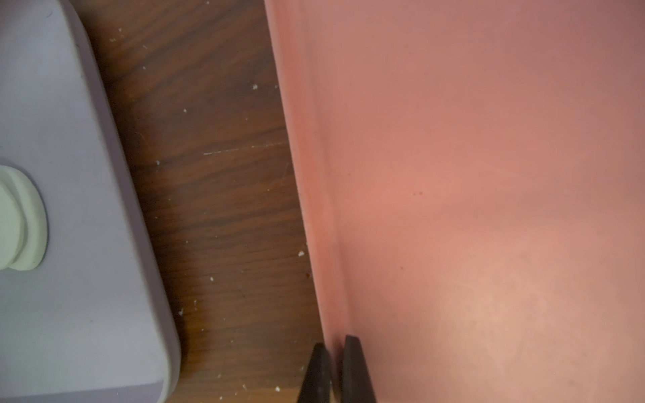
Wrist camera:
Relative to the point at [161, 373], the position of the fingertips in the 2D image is higher.
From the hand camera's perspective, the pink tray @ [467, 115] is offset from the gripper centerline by 0.079m up.
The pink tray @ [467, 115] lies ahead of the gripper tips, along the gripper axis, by 0.025m.
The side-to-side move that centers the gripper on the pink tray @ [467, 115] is 0.053m right.
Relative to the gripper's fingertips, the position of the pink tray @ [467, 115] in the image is higher.
